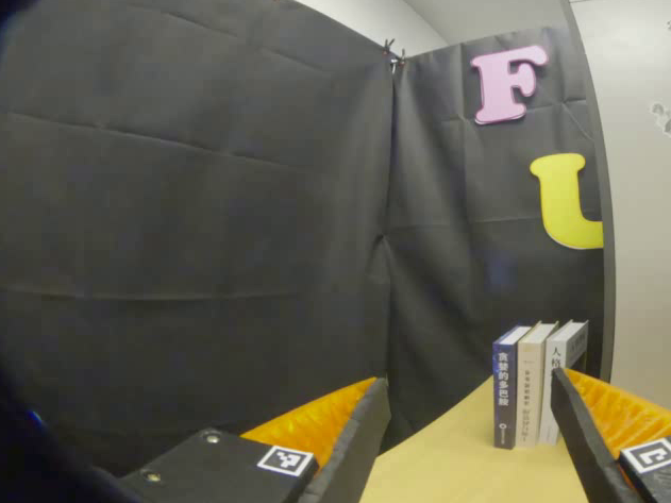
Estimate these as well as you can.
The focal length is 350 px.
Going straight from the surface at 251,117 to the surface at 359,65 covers 53.8 centimetres.
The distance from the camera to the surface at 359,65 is 106.3 centimetres.
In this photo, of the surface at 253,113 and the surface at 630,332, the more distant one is the surface at 253,113.
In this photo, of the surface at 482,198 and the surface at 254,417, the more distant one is the surface at 482,198.
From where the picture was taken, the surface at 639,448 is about 5.0 centimetres away.
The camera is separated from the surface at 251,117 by 80.2 centimetres.
